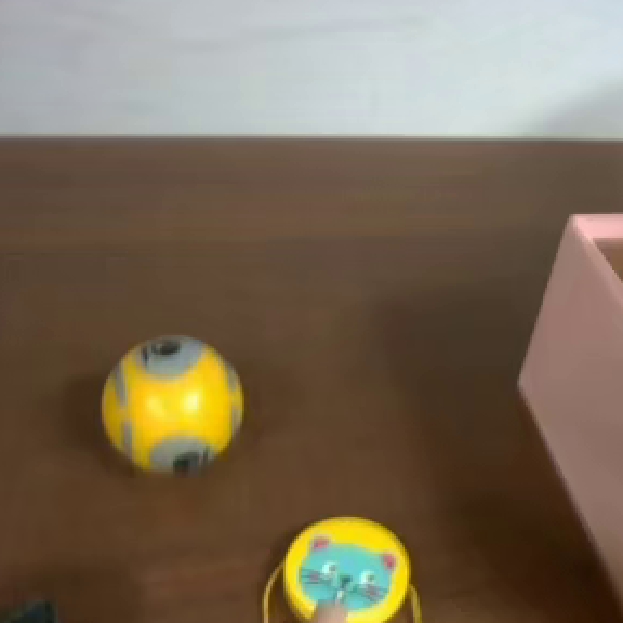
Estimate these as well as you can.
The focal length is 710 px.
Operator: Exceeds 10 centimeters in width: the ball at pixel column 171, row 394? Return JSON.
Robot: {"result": false}
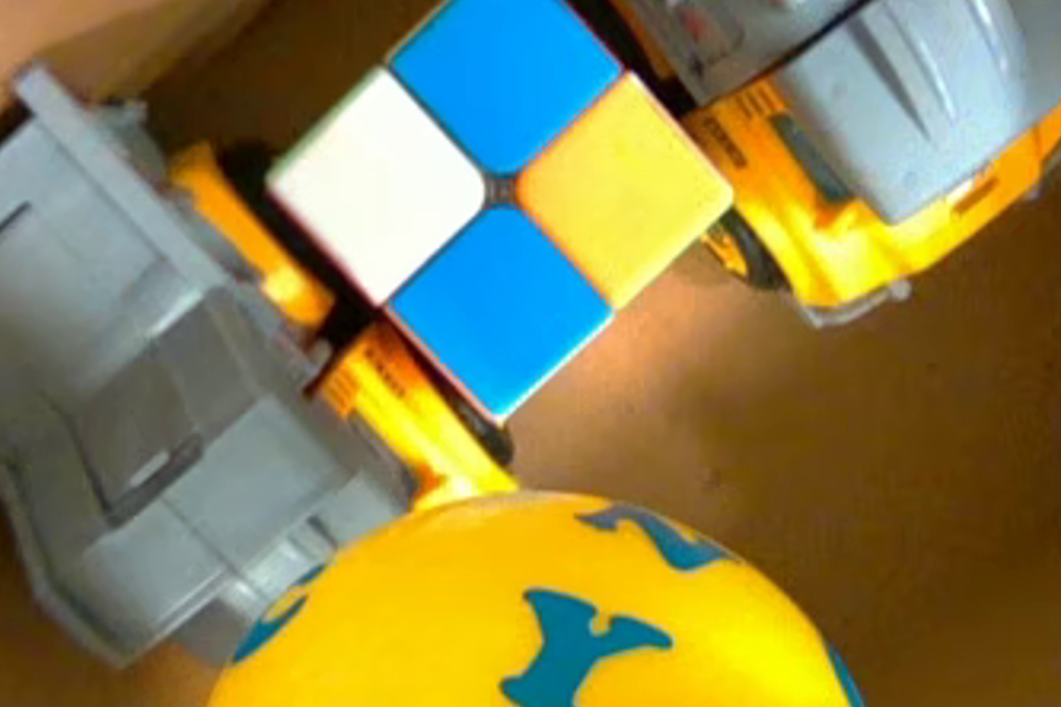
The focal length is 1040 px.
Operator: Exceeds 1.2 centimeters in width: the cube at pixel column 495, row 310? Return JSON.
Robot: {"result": true}
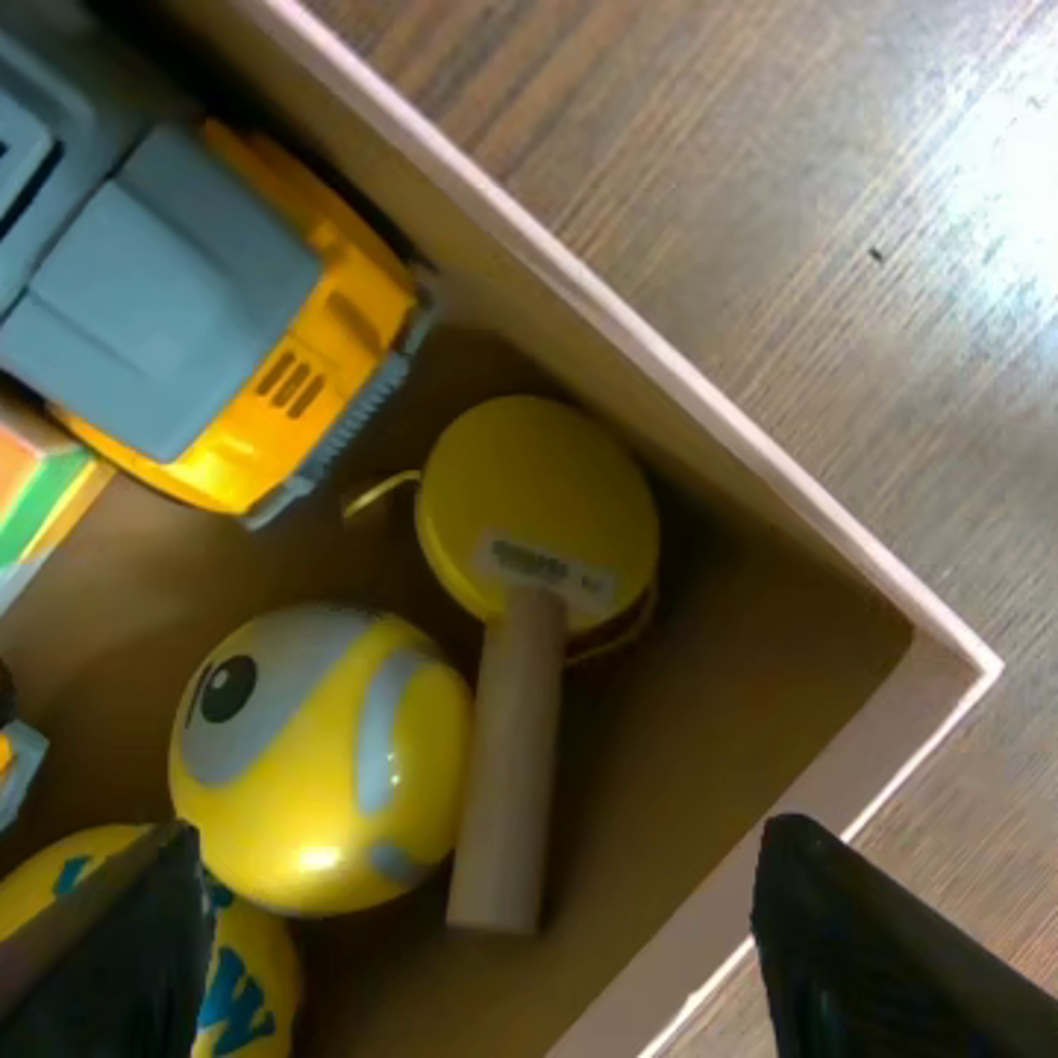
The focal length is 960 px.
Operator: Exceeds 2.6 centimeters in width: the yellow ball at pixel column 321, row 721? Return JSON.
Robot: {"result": true}
